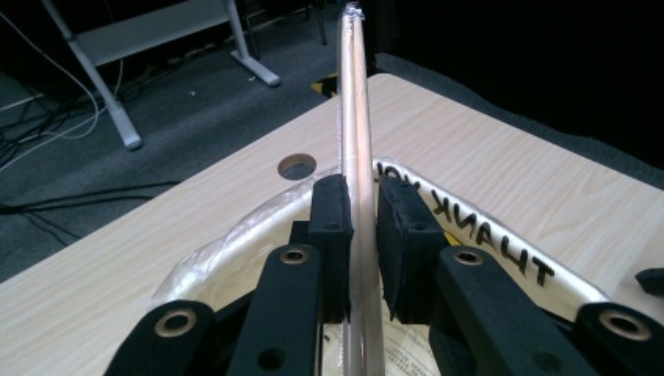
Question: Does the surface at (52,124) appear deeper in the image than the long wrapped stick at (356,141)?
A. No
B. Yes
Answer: B

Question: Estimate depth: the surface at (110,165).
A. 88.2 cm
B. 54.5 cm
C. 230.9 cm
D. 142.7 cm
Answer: D

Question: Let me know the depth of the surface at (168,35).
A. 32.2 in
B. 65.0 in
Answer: B

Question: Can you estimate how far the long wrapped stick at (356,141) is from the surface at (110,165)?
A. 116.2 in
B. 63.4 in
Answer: B

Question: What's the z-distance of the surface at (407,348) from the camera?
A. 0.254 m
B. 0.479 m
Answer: A

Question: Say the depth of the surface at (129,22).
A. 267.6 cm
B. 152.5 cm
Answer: B

